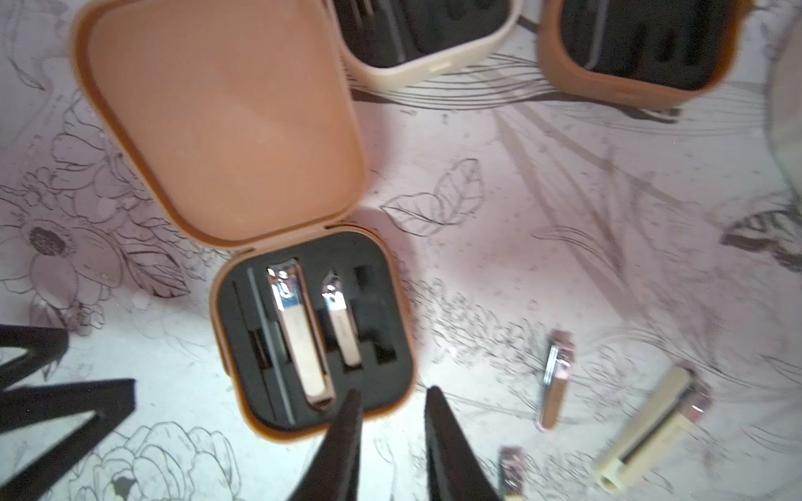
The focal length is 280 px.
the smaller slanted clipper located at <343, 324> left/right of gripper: left
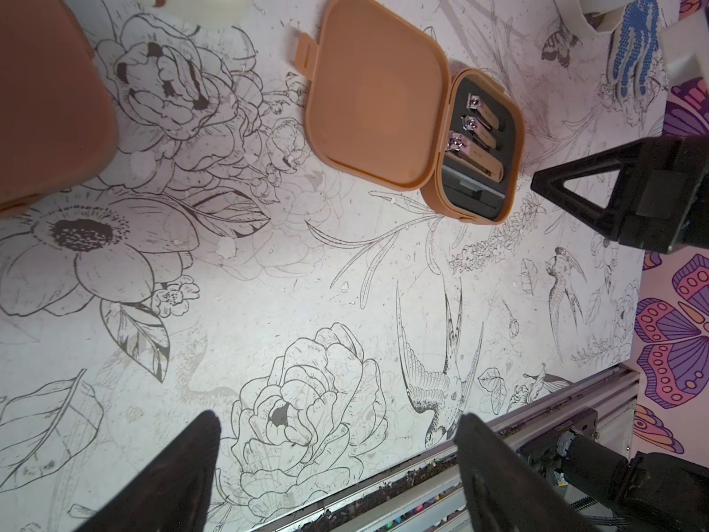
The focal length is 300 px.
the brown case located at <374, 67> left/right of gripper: right
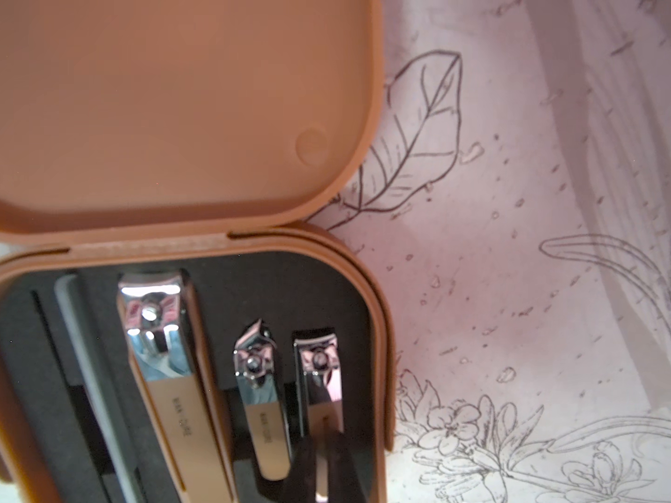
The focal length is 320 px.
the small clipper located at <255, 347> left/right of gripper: left
